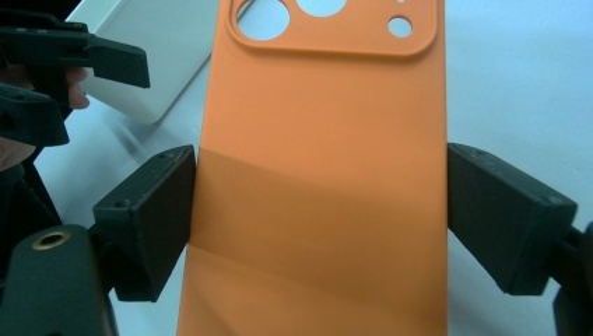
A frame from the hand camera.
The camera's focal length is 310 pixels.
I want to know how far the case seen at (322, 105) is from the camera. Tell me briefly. From the viewpoint of this photo, the case seen at (322, 105) is 8.5cm away.
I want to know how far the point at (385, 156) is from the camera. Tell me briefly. From the viewpoint of this photo, the point at (385, 156) is 8.4cm away.
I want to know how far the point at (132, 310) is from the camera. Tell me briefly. From the viewpoint of this photo, the point at (132, 310) is 23.0cm away.
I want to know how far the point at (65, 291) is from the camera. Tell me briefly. From the viewpoint of this photo, the point at (65, 291) is 4.7cm away.
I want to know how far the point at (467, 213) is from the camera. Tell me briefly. From the viewpoint of this photo, the point at (467, 213) is 7.9cm away.
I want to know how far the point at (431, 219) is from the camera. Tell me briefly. From the viewpoint of this photo, the point at (431, 219) is 8.2cm away.
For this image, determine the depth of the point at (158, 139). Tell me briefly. The point at (158, 139) is at a depth of 31.1cm.
